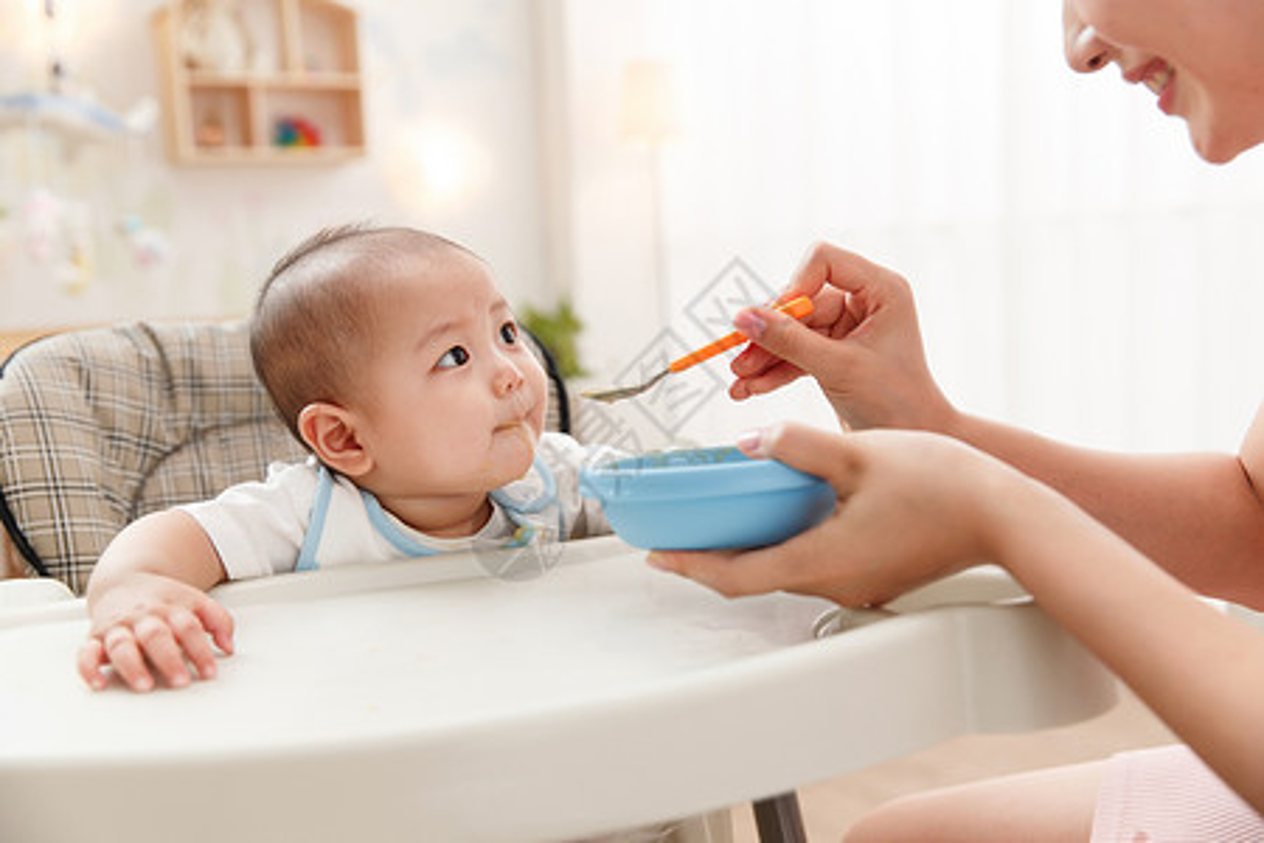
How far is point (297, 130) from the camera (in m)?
4.23
